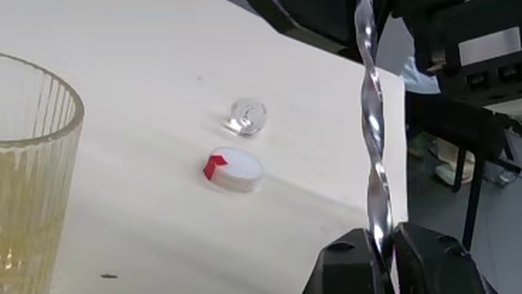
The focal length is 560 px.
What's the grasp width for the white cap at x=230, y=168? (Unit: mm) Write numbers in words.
thirty-nine millimetres
